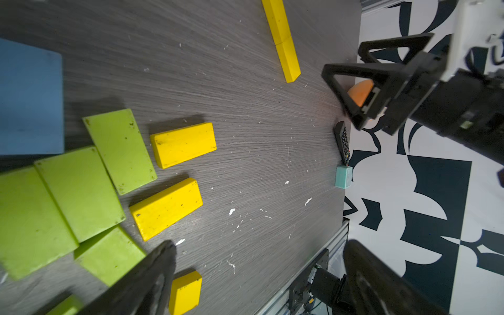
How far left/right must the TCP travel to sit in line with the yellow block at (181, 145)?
left: 7.4 cm
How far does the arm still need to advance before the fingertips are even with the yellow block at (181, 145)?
9.4 cm
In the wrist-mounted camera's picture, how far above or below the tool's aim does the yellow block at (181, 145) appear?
up: 1.6 cm
